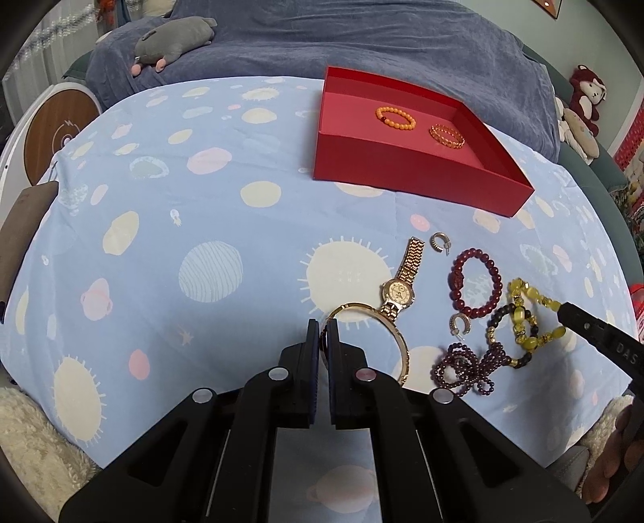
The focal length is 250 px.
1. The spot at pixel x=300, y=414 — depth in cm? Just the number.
6.5
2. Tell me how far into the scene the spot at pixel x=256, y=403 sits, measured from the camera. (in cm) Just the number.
6.2
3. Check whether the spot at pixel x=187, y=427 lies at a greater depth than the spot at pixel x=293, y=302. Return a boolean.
false
